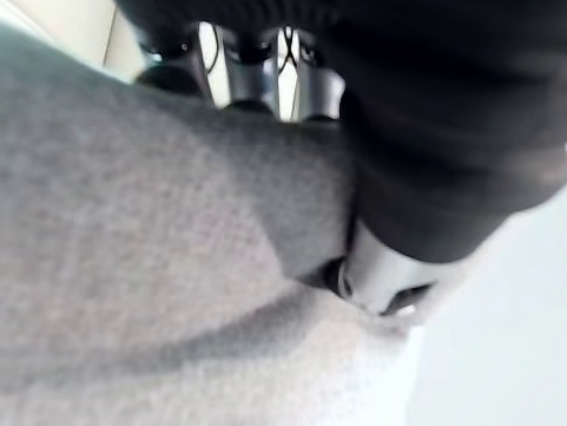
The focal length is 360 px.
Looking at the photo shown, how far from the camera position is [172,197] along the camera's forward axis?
0.077m

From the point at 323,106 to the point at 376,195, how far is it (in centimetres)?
6.6

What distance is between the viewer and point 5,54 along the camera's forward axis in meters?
0.067

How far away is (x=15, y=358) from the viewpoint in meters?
0.070

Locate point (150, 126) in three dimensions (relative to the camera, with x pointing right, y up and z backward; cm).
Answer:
(-2.7, 1.7, -7.4)

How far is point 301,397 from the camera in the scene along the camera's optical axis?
89 millimetres

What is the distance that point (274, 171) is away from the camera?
8.1 cm

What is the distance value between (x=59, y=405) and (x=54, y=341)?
1.2 centimetres

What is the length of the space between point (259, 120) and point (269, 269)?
1.39 inches

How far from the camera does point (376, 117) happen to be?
0.059 metres

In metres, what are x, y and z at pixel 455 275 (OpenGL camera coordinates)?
(0.039, -0.014, -0.078)

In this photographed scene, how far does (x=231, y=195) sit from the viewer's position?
0.081 m

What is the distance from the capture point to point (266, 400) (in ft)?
0.284

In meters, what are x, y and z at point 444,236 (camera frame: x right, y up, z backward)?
(0.031, -0.005, -0.067)

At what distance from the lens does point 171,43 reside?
0.093 m

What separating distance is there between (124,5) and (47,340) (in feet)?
0.220
